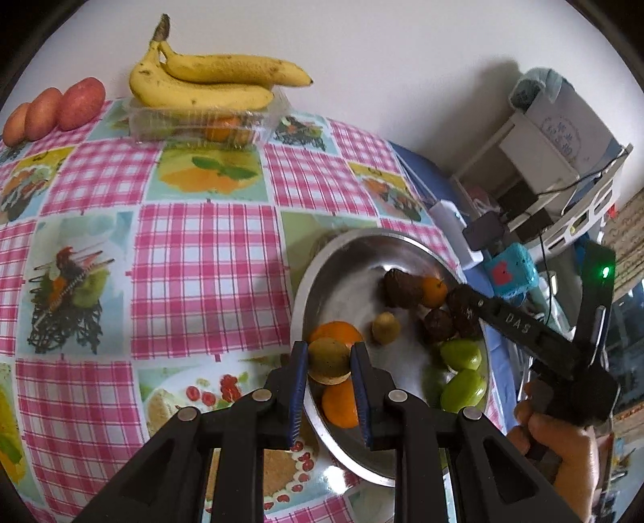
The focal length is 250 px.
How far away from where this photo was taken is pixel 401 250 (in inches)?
9.71

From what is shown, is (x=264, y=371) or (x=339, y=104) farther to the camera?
(x=339, y=104)

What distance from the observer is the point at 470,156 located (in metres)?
0.526

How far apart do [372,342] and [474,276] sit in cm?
25.0

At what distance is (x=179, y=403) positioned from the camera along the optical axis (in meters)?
0.123

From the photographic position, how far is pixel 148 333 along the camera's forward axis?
132 mm

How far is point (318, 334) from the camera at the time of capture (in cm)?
16.3

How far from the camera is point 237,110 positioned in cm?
19.1

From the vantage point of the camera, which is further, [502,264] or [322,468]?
[502,264]

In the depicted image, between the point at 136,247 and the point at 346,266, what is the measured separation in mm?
176

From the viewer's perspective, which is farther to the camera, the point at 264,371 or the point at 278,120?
the point at 278,120

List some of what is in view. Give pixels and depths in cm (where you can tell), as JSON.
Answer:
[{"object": "small brown kiwi", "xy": [328, 359], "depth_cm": 12.0}, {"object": "clear plastic box", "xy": [201, 122]}, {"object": "steel bowl", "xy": [310, 281], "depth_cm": 16.7}]

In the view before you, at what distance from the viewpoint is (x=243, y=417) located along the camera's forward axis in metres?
0.062

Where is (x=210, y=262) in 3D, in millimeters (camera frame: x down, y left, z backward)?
(-15, 87, -171)

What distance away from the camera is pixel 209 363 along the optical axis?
0.471 feet

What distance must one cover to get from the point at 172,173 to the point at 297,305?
175mm

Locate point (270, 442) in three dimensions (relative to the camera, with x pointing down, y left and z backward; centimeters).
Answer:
(4.8, 1.7, -6.1)

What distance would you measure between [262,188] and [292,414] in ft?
0.680
